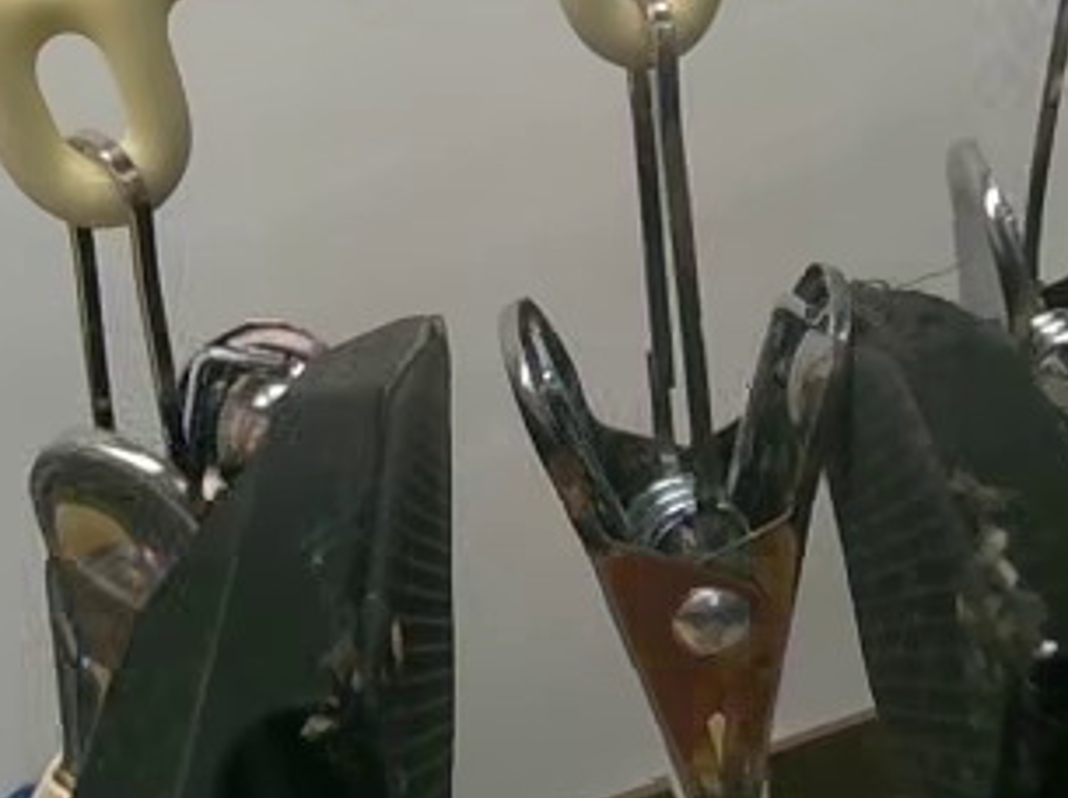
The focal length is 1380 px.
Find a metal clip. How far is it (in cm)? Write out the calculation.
Pixel: (691, 523)
Endpoints: (531, 435), (819, 477)
Apparent size = √((819 - 531)² + (477 - 435)²) = 291 px
Real size ≈ 2.3 cm
Distance from the camera = focal length × real size / apparent size = 1380 × 2.3 / 291 = 10.9 cm
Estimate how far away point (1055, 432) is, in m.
0.08
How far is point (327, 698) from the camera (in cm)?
6.5
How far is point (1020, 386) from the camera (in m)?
0.08
